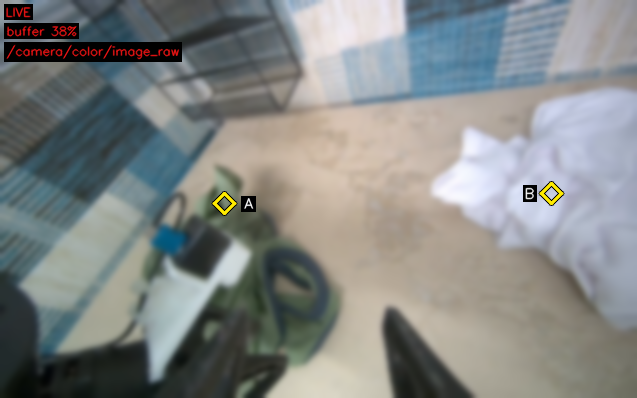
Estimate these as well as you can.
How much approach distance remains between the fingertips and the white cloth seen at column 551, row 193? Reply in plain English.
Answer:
The remaining forward travel before the fingers are even with the white cloth seen at column 551, row 193 is 13.7 centimeters.
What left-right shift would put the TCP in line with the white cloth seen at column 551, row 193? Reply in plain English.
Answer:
Measured left/right from the fingertips, the white cloth seen at column 551, row 193 sits 24.0 centimeters right.
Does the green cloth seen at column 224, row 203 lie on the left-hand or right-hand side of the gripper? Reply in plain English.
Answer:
With respect to the fingers, the green cloth seen at column 224, row 203 is located on the left.
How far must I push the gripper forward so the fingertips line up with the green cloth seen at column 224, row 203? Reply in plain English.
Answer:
Counting only the direction the gripper points, the green cloth seen at column 224, row 203 is ahead of the jaw tips by 24.4 centimeters.
